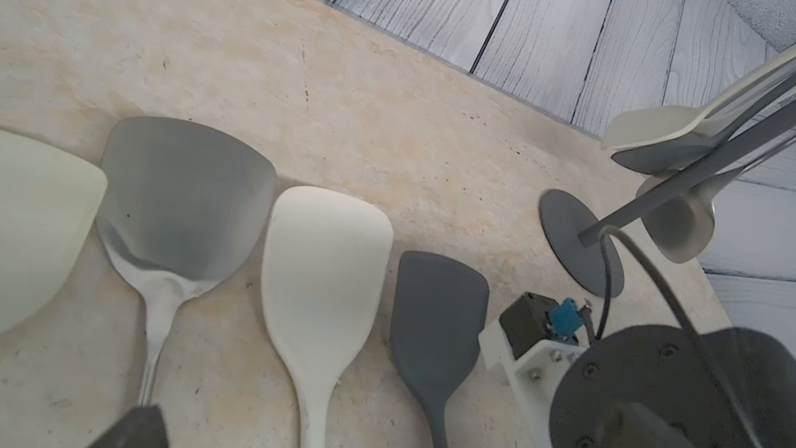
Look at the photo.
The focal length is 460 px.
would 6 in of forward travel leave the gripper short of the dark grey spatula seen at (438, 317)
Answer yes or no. Yes.
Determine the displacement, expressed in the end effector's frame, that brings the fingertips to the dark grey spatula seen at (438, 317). Right by 1.8 in; down by 6.4 in; forward by 7.5 in.
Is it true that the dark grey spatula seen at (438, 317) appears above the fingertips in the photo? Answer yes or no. Yes.
